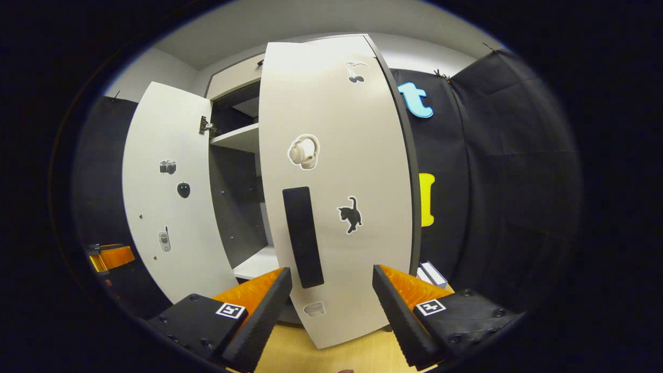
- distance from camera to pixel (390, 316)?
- 76 mm
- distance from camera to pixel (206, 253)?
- 315 mm
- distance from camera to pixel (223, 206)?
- 428 mm
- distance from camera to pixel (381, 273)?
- 122 mm
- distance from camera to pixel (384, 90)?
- 308 mm
